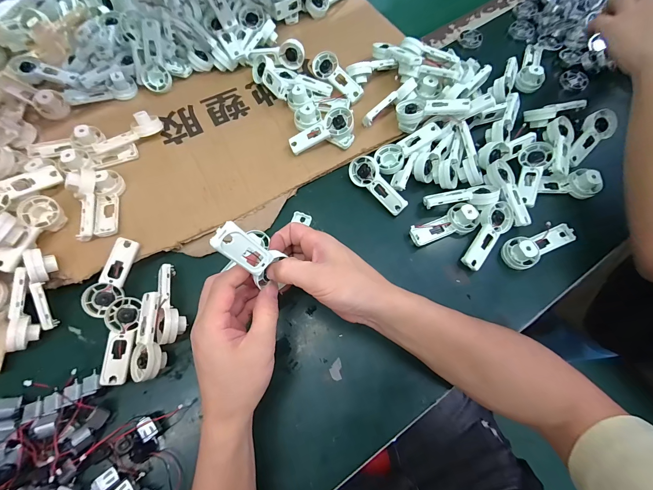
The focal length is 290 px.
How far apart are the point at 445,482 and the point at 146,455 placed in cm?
39.0

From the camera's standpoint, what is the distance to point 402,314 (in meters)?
0.26

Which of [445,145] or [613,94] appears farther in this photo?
[613,94]

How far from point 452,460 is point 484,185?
396 millimetres

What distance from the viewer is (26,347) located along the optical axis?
33.5 cm

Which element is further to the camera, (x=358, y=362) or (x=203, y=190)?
(x=203, y=190)

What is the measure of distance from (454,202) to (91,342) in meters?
0.48

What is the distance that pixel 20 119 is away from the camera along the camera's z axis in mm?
416

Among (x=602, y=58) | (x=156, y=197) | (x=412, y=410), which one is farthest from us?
(x=602, y=58)

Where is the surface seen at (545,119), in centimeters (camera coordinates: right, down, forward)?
(31.6, -18.1, 42.7)

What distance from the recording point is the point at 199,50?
0.47 meters

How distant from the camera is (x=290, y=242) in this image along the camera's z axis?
0.29m

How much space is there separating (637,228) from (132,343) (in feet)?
1.94

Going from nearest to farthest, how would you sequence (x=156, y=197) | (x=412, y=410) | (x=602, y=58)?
(x=412, y=410) < (x=156, y=197) < (x=602, y=58)

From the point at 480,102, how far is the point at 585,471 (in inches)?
16.07

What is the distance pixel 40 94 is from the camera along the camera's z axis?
0.41 metres

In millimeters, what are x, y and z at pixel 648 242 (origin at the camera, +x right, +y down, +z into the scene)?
(357, -2, 329)

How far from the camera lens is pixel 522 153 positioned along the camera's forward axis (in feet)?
1.37

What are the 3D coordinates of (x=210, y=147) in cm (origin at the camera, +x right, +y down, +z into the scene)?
(-16.9, -14.2, 42.8)

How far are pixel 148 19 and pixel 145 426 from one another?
1.756 feet

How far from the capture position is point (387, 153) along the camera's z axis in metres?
0.41

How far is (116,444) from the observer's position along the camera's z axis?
0.28m

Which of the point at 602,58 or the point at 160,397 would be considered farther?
the point at 602,58
